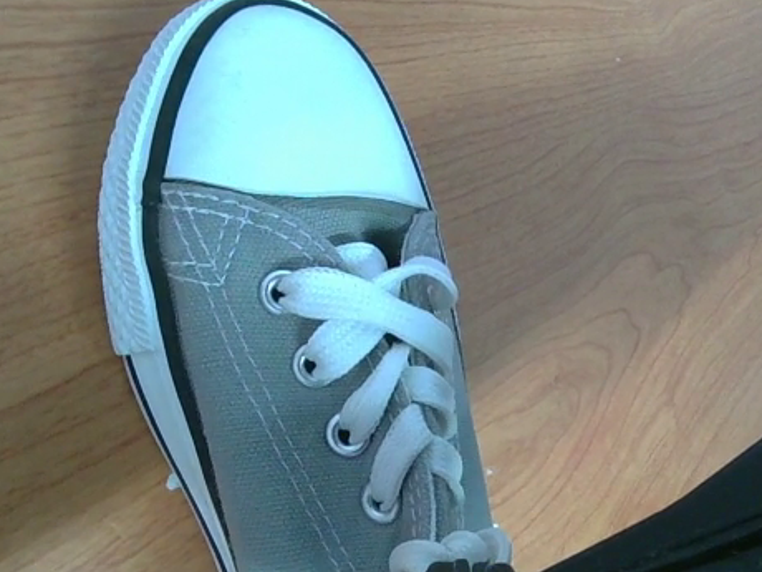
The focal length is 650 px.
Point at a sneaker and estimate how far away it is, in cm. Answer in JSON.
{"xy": [280, 287], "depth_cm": 13.1}
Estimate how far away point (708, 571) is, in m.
0.097
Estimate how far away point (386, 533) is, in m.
0.136
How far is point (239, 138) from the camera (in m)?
0.136
